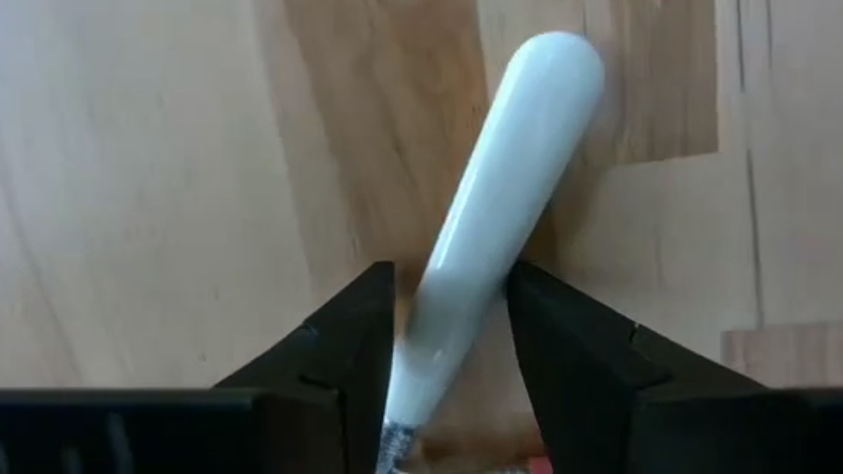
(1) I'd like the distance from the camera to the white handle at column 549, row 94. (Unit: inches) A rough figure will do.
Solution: About 4 in.
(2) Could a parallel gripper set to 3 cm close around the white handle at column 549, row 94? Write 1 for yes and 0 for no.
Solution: 1
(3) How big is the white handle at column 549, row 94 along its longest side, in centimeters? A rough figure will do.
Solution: About 8 cm.
